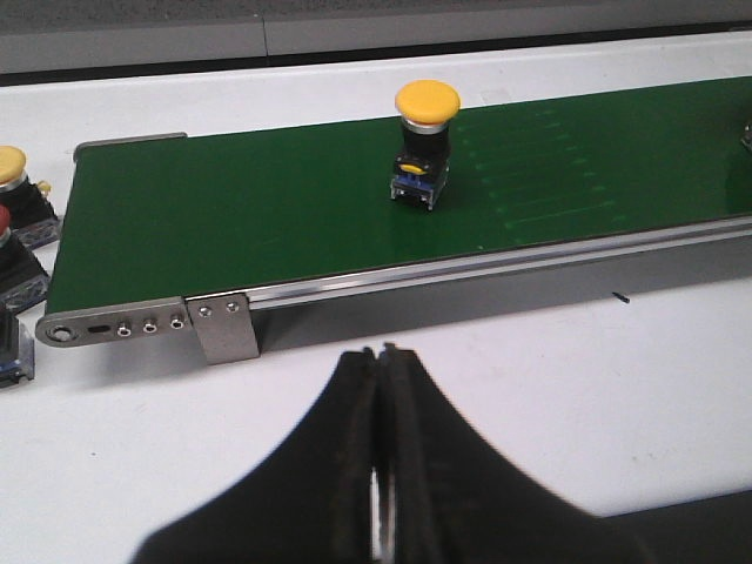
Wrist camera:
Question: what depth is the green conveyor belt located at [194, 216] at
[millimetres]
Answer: 373 mm.

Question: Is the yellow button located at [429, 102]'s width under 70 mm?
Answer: Yes.

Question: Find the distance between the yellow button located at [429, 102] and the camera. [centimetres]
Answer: 33.2 cm.

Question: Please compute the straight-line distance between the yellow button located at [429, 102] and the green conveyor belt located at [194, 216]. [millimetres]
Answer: 166 mm.

